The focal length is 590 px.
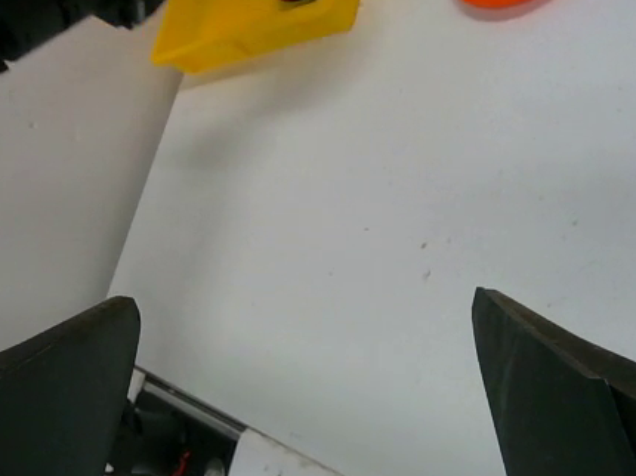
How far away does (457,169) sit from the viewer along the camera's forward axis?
50.5 centimetres

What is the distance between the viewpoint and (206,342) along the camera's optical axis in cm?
67.2

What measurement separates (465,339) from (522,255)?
79 mm

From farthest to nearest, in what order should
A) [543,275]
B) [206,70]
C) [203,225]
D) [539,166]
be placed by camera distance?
[206,70] → [203,225] → [539,166] → [543,275]

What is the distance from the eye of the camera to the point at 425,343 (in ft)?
1.564

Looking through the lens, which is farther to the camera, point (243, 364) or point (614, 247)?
point (243, 364)

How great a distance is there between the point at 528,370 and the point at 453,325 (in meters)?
0.364

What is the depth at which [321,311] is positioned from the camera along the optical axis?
56.5 centimetres

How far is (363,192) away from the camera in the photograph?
1.885 ft

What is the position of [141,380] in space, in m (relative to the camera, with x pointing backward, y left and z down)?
(-0.737, 0.222, 0.179)

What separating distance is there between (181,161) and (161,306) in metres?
0.212

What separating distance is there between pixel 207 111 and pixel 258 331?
1.179 feet

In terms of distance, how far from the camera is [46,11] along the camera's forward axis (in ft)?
1.524

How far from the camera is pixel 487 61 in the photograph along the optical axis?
51.9 centimetres

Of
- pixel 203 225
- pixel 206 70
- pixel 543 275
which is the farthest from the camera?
pixel 206 70

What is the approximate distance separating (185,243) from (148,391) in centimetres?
18.9

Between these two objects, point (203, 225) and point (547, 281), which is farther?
point (203, 225)

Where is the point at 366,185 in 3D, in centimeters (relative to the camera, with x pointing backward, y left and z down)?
(-57.5, -4.7, -5.2)

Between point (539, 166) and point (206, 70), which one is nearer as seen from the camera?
point (539, 166)

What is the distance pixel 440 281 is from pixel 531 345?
38.3 cm

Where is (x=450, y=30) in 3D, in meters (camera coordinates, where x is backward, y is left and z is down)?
(-0.559, -0.128, -0.201)

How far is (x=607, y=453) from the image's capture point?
0.079 metres

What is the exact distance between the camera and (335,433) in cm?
51.1
